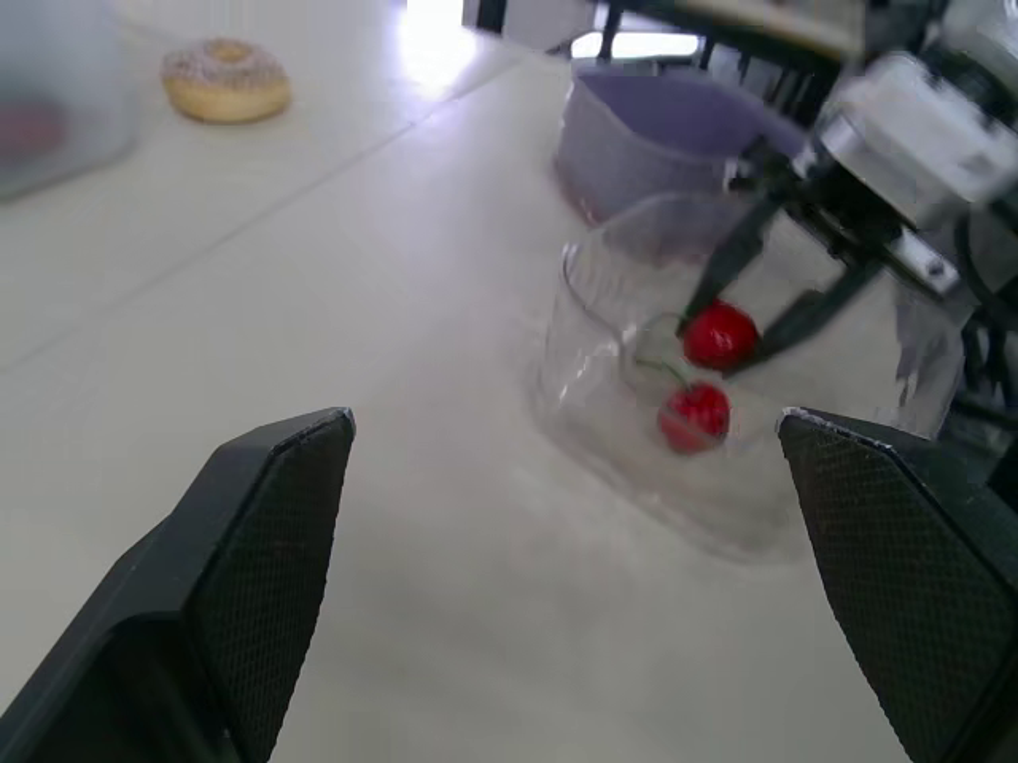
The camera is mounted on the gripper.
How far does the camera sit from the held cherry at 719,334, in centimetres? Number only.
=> 27.1
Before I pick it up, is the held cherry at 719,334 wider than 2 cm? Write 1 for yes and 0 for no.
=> 1
